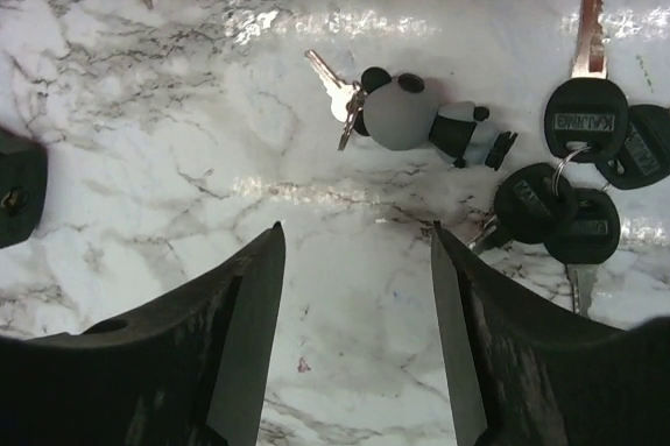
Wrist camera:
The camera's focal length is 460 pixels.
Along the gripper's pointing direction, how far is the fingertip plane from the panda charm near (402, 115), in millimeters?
33 millimeters
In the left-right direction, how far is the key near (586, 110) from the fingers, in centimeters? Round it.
Right by 8 centimeters
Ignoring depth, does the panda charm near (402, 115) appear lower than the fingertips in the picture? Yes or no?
No
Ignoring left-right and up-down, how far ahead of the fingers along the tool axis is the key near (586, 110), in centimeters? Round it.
3 centimeters
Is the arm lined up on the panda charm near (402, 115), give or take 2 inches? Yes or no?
Yes
